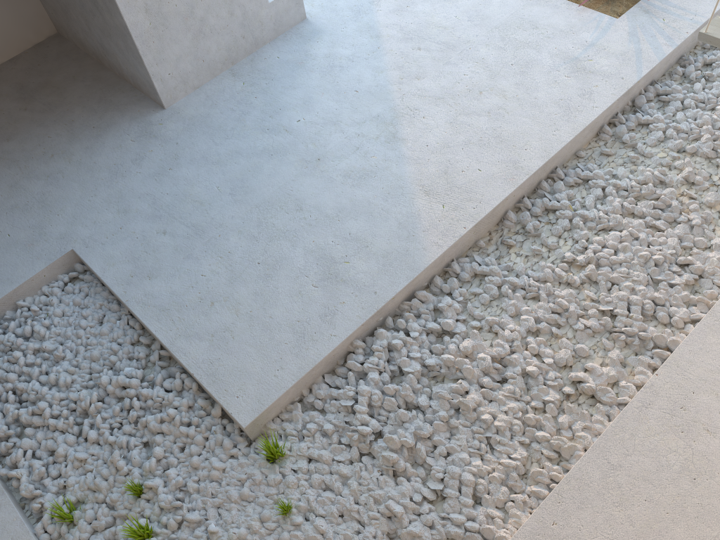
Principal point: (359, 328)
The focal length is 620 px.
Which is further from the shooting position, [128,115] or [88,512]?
[128,115]

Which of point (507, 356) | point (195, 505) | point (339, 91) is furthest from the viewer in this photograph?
point (339, 91)

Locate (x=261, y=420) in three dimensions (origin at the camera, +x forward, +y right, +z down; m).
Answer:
(2.09, -0.33, 0.31)

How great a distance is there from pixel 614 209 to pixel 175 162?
190 centimetres

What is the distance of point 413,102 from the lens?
9.31 feet

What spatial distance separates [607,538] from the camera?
5.81ft

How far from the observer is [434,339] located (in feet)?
7.38

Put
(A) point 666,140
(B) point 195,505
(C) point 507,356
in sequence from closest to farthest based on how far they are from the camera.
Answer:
(B) point 195,505 → (C) point 507,356 → (A) point 666,140

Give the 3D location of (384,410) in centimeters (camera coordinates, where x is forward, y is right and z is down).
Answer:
(211, 8, 28)

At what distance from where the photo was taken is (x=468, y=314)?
231cm

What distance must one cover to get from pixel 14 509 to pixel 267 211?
4.66ft

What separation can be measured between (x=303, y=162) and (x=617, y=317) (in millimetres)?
1442

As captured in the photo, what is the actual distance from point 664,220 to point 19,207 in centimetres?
274

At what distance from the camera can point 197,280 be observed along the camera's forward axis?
7.93 ft

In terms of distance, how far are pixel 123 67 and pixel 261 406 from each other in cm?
205

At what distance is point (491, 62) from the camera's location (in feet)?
9.60

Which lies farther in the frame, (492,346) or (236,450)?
(492,346)

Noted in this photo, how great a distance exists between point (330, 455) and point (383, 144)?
141cm

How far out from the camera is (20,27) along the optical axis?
11.3 feet

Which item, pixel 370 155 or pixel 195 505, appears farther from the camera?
pixel 370 155

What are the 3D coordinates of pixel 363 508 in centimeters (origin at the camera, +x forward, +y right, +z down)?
(194, 1, 56)

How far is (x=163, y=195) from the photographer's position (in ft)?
8.87

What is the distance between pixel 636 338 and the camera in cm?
213
